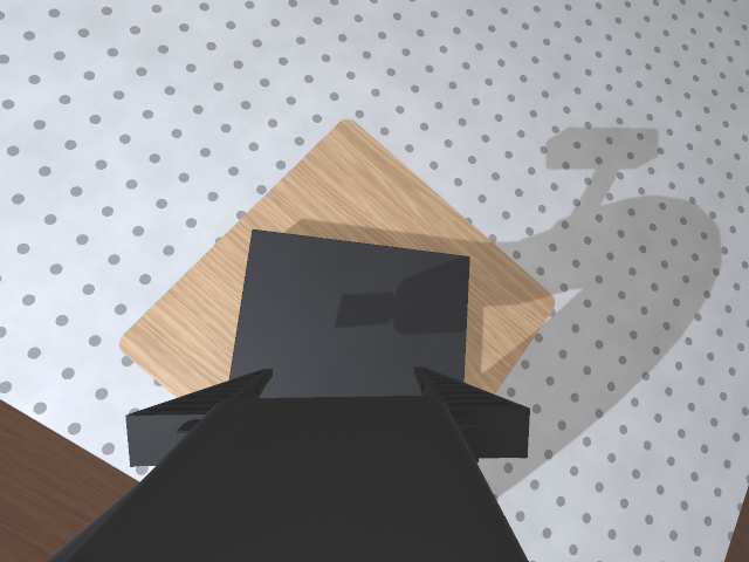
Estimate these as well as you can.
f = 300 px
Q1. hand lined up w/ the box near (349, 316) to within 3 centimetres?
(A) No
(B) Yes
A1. B

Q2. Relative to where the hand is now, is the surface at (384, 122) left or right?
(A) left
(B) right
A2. B

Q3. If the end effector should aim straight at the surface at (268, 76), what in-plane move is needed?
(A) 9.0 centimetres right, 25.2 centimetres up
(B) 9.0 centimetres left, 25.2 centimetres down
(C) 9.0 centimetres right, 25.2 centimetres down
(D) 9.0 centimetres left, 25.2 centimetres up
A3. D

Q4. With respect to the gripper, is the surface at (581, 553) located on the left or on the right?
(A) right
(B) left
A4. A

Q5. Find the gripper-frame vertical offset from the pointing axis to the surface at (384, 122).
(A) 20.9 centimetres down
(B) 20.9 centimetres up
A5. B

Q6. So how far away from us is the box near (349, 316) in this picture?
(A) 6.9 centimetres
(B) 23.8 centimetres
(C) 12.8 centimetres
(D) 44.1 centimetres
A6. B

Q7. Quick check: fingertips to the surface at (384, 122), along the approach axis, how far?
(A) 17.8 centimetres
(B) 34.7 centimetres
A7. A

